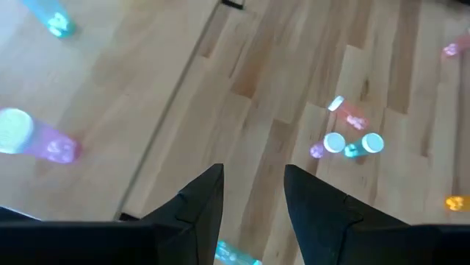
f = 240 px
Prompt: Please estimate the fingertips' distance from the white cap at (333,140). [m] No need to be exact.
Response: About 0.24 m.

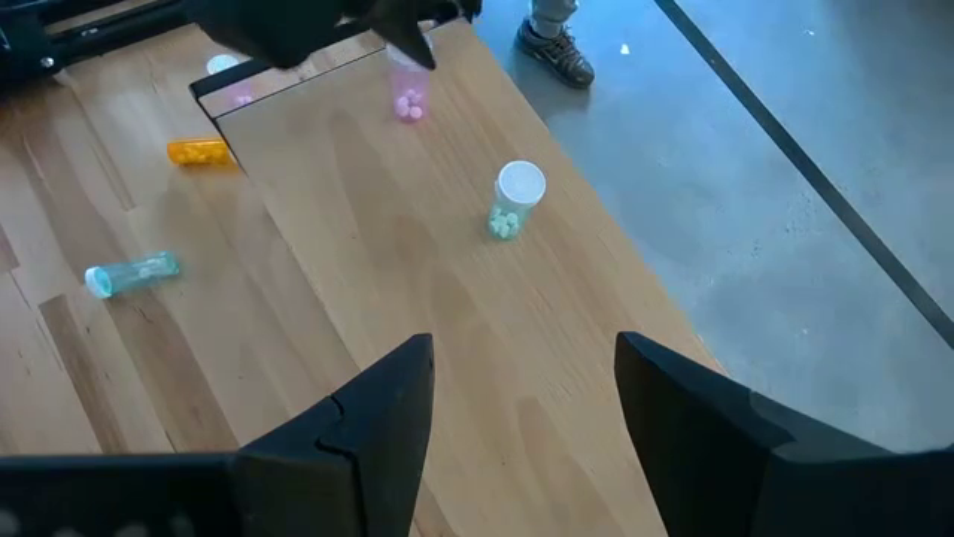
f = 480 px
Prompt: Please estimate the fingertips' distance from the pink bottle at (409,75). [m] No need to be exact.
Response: About 0.29 m.

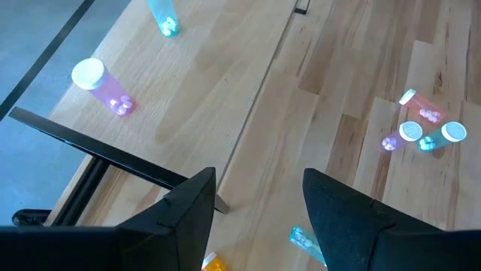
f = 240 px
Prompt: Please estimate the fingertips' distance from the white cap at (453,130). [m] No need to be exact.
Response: About 0.33 m.

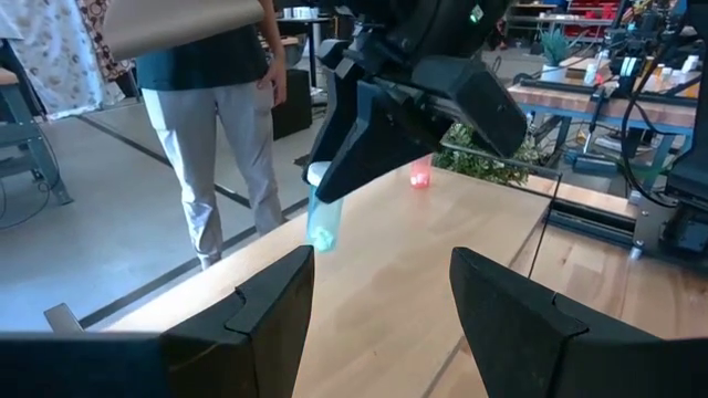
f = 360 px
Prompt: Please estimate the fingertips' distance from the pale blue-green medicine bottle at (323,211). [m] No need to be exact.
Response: About 0.13 m.

